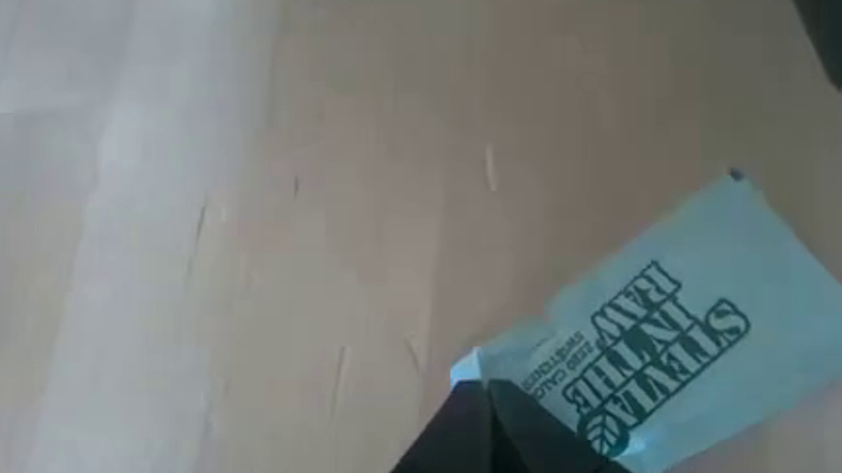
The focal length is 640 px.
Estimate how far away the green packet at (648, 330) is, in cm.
10.5
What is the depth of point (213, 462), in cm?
13.4
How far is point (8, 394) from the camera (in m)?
0.158
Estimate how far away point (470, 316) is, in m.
0.123
